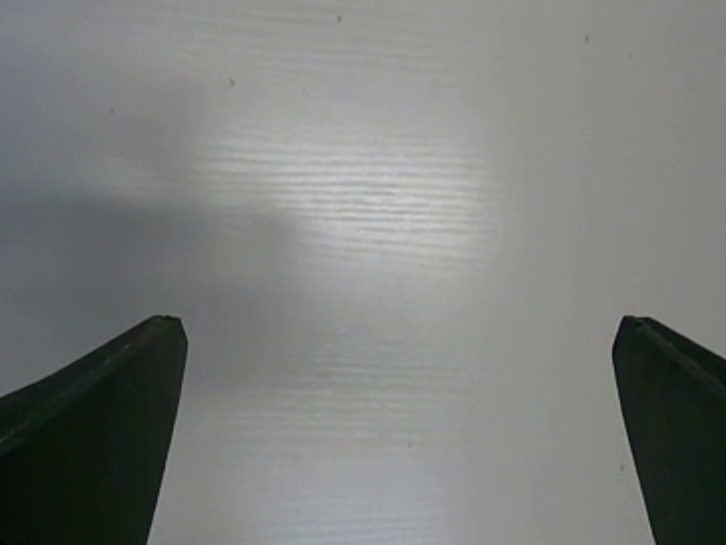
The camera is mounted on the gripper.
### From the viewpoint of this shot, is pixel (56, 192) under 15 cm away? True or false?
False

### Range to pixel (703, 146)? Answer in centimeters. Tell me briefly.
38.3 cm.

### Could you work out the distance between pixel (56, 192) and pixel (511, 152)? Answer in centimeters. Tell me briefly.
Just about 19.6 cm.

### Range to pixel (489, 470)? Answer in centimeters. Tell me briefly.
Approximately 37.7 cm.

